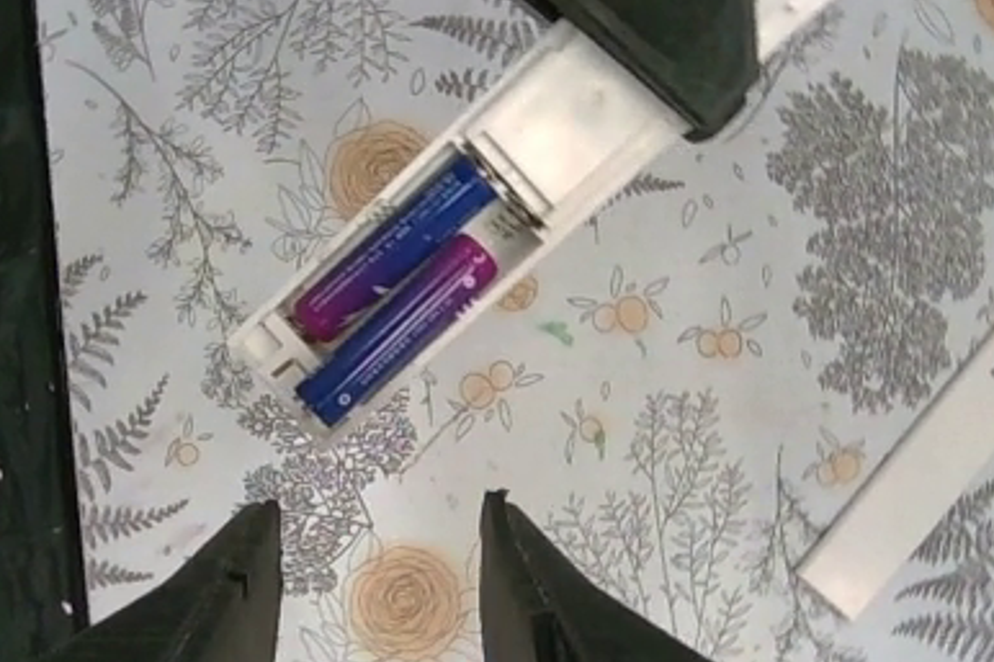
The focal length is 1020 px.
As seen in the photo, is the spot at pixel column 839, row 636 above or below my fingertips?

below

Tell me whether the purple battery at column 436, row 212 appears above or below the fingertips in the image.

above

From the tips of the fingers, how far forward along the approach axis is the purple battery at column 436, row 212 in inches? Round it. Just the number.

2

